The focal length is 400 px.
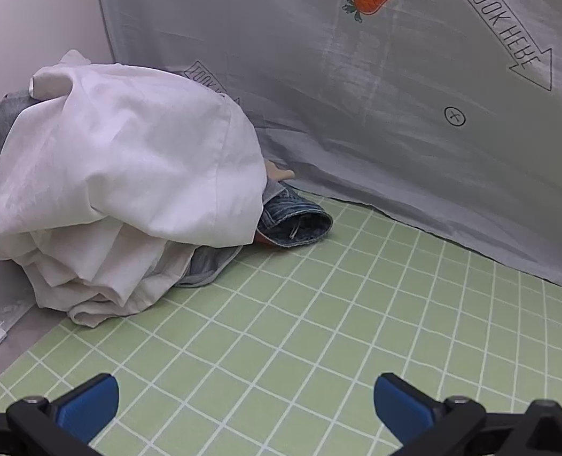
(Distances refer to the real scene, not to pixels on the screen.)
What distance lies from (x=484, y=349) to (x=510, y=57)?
0.322 meters

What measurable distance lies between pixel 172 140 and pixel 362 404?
297 mm

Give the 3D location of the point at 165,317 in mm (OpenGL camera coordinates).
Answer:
(-114, -87, -381)

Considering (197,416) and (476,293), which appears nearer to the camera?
(197,416)

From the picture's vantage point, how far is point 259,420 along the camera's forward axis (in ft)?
0.931

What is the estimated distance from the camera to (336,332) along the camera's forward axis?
14.61 inches

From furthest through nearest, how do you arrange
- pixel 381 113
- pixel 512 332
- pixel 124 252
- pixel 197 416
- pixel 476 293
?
pixel 381 113
pixel 476 293
pixel 512 332
pixel 124 252
pixel 197 416

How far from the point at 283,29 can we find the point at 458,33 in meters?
0.244

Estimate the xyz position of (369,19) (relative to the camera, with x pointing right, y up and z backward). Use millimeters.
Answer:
(115, 269, -458)

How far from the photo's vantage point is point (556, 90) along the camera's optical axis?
0.360m

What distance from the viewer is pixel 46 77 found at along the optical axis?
0.342 metres

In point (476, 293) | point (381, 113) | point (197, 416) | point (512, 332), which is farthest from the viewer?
point (381, 113)

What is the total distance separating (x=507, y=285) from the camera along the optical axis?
1.459 ft

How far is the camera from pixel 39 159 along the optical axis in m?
0.291

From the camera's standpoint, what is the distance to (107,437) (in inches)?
10.35

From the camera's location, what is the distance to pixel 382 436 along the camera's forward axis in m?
0.274

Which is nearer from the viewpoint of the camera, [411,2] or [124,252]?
[124,252]

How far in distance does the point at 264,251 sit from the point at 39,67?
19.35 inches

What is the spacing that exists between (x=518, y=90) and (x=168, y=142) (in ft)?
1.294

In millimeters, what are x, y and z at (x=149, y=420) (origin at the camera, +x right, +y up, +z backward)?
(-103, -151, -280)

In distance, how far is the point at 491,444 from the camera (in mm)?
73

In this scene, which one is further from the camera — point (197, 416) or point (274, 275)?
point (274, 275)

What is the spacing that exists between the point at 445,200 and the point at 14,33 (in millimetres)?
711
